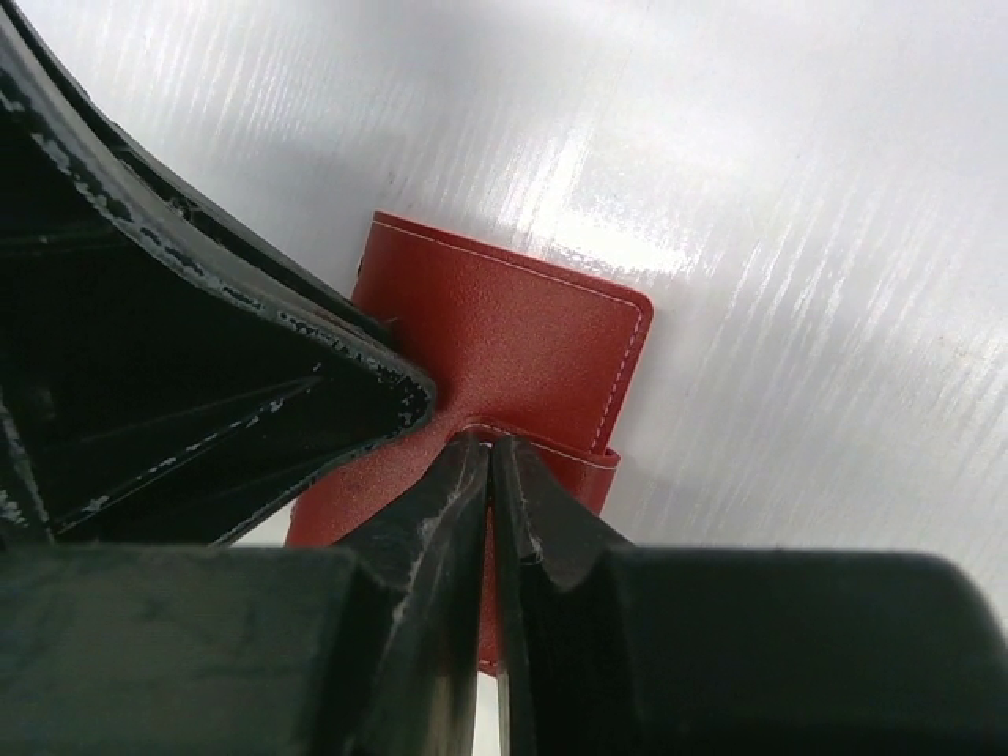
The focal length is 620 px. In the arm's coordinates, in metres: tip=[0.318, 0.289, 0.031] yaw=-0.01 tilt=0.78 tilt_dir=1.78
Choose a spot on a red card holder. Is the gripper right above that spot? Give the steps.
Red card holder: pixel (526, 342)
Where the gripper would land: (508, 436)
Gap right in the picture ≈ 0.008 m
Gap up in the picture ≈ 0.027 m
Picture right, in the arm's axes = (cos(yaw), sin(yaw)) = (cos(-0.01), sin(-0.01)) = (1.000, -0.010)
Picture up, in the arm's axes = (-sin(yaw), cos(yaw)) = (0.010, 1.000)
Move = gap right * picture right + gap up * picture up = 0.008 * (1.000, -0.010) + 0.027 * (0.010, 1.000) = (0.008, 0.027) m
New position = tip + move = (0.318, 0.289) + (0.008, 0.027) = (0.326, 0.316) m
Length of the move = sqrt(0.008^2 + 0.027^2) = 0.028 m
Lined up (within 0.02 m)? 0.028 >= 0.02, so no
